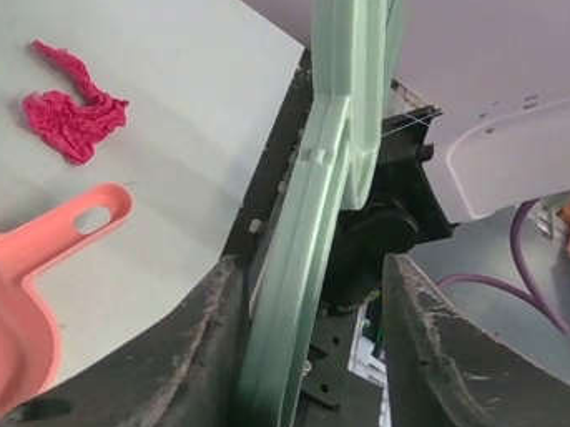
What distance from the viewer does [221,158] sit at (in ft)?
1.836

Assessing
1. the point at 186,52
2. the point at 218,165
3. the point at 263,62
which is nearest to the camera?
the point at 218,165

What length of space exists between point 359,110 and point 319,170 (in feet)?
0.068

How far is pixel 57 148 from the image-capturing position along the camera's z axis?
47.4cm

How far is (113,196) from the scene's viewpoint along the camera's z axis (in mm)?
426

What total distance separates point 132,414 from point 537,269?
0.713m

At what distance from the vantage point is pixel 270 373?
0.399 feet

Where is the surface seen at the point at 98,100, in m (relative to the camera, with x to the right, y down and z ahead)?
(-0.129, -0.079, 0.501)

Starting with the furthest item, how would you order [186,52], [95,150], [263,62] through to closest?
[263,62] → [186,52] → [95,150]

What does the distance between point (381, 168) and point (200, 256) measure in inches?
5.73

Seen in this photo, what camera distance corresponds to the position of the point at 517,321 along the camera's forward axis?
0.656 metres

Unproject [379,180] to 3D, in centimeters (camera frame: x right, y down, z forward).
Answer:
(5.8, -2.0, 43.2)

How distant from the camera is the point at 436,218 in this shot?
43.6cm

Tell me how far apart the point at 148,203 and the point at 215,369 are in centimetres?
41.8

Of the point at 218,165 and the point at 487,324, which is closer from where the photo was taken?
the point at 218,165

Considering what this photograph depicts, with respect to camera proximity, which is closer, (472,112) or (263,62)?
(472,112)

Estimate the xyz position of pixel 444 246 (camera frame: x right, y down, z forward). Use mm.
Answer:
(148, 30, 656)

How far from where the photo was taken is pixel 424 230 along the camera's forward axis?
44.5cm

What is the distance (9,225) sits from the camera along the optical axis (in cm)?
42.9

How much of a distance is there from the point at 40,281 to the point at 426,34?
1.556 ft

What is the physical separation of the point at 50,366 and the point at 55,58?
23.7cm

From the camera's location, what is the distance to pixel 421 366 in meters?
0.089

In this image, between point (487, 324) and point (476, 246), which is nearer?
point (487, 324)
